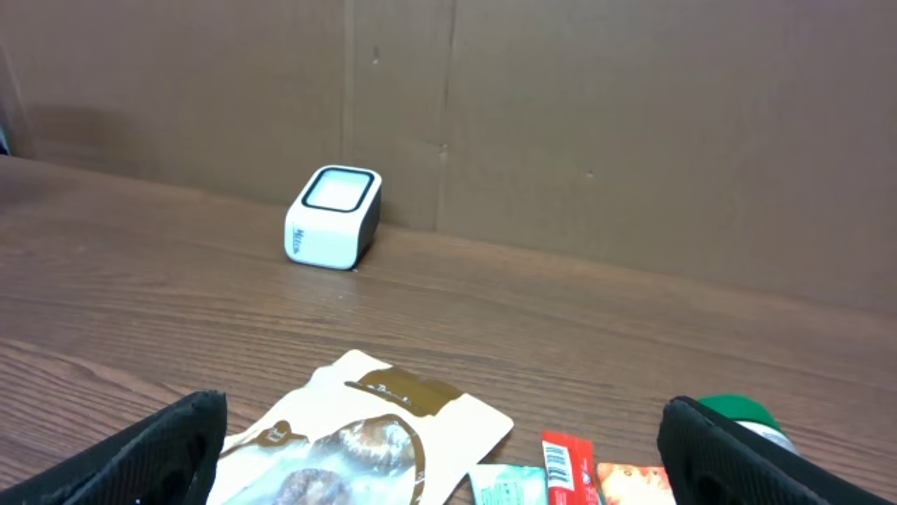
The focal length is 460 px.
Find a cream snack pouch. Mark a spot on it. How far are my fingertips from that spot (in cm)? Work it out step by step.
Where the fingertips would meet: at (443, 417), depth ≈ 9.5 cm
Cream snack pouch: at (372, 436), depth ≈ 28.3 cm
Forward = object depth − fingertip depth = 28.3 − 9.5 = 18.8 cm
Right of the fingertips ≈ -4.5 cm
Down from the fingertips ≈ 8.2 cm
Straight-line distance = √(forward² + right² + down²) = √(18.8² + (-4.5)² + 8.2²) = 21.0 cm
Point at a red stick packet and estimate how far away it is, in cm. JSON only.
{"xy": [565, 449], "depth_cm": 27.8}
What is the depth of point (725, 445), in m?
0.073
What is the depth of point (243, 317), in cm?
42.7
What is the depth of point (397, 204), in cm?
65.3
